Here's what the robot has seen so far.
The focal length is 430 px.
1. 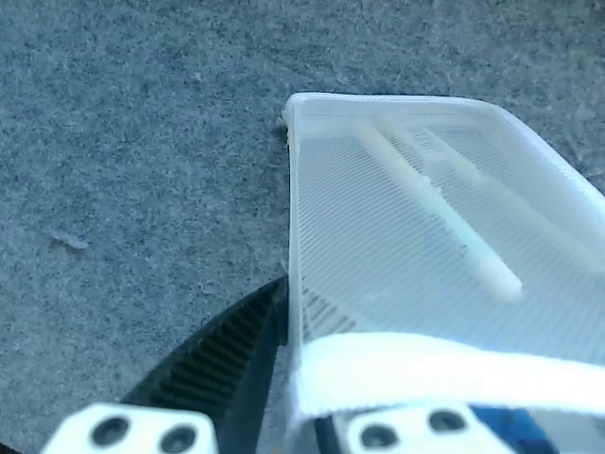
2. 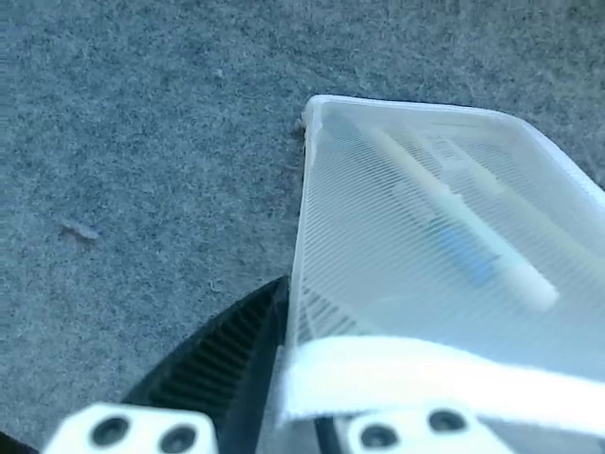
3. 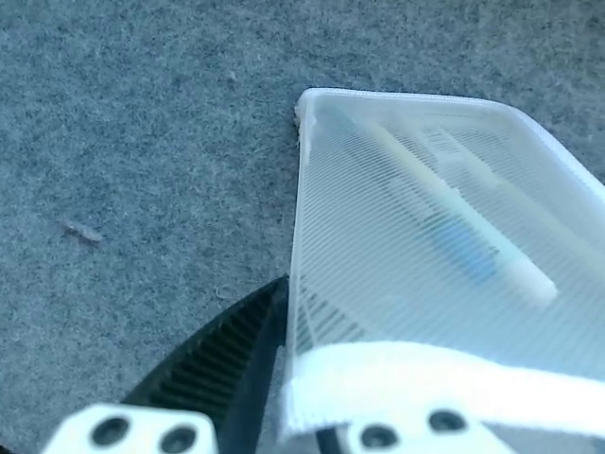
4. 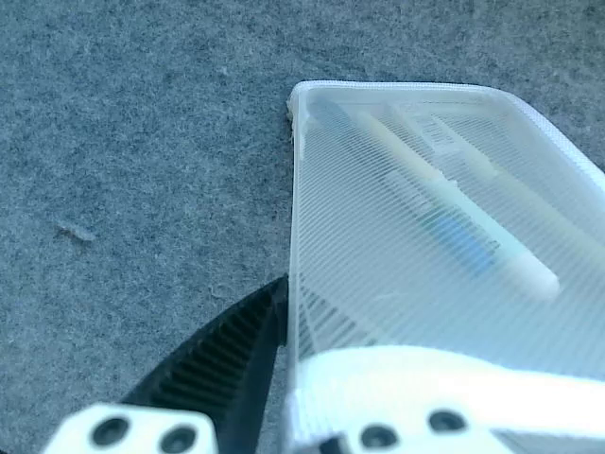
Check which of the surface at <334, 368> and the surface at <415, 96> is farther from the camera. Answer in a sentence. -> Between the surface at <334, 368> and the surface at <415, 96>, the one lying at greater depth is the surface at <415, 96>.
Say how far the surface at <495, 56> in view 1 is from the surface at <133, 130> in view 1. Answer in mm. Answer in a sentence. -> The segment joining the surface at <495, 56> in view 1 and the surface at <133, 130> in view 1 has a length of 217 mm.
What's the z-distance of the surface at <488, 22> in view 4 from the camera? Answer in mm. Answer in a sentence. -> The surface at <488, 22> in view 4 has a depth from the camera of 233 mm.
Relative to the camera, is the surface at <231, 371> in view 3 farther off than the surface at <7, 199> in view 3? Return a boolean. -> false
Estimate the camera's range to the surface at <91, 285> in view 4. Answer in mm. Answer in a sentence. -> Seen from the camera, the surface at <91, 285> in view 4 lies at a depth of 237 mm.
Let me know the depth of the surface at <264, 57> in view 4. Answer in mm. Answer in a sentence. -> The surface at <264, 57> in view 4 lies at roughly 232 mm from the camera.
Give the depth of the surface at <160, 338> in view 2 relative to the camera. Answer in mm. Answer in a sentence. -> The surface at <160, 338> in view 2 has a depth from the camera of 261 mm.
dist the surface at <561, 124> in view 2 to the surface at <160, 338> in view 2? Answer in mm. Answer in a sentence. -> The distance separating the surface at <561, 124> in view 2 and the surface at <160, 338> in view 2 is roughly 278 mm.
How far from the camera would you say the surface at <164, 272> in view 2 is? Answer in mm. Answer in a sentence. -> Along the camera's viewing axis, the surface at <164, 272> in view 2 is 265 mm out.
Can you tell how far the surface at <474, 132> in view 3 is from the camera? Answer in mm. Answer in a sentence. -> The z-distance from the camera to the surface at <474, 132> in view 3 is 234 mm.
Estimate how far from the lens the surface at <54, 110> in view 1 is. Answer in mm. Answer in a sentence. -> The distance between the lens and the surface at <54, 110> in view 1 is 256 mm.
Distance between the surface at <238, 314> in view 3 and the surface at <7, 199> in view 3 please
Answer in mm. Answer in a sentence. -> Between the surface at <238, 314> in view 3 and the surface at <7, 199> in view 3, the distance is 198 mm.
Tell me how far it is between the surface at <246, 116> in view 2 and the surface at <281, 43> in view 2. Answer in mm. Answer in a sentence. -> In the real scene, the surface at <246, 116> in view 2 and the surface at <281, 43> in view 2 are separated by 49 mm, point to point.
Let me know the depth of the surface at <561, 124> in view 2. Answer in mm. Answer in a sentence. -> Looking through the camera, the surface at <561, 124> in view 2 is about 264 mm away.
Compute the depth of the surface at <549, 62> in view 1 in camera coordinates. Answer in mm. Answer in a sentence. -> The estimated depth of the surface at <549, 62> in view 1 from the camera is 248 mm.
